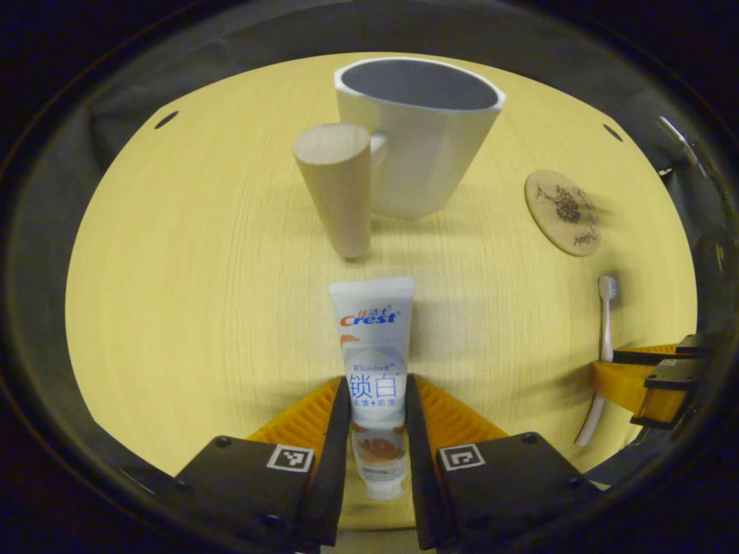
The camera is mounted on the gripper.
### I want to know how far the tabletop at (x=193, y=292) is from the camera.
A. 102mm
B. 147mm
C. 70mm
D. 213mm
B

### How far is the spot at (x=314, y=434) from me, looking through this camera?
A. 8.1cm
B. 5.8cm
A

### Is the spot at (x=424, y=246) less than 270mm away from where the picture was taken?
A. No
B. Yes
B

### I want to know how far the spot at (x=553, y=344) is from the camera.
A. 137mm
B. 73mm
A

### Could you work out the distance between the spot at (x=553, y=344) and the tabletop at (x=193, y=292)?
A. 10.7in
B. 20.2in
A

